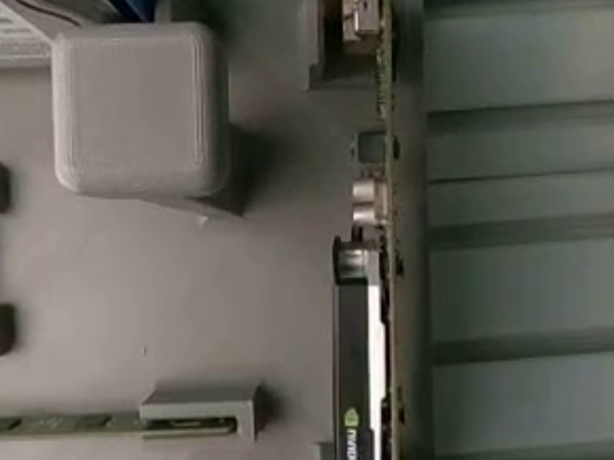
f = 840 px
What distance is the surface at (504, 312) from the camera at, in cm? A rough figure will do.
Around 29 cm
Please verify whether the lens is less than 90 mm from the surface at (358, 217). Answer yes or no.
No
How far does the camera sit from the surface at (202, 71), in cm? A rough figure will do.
Around 14 cm
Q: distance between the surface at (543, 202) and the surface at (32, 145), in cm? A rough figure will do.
Around 17 cm
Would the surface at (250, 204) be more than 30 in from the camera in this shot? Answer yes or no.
No
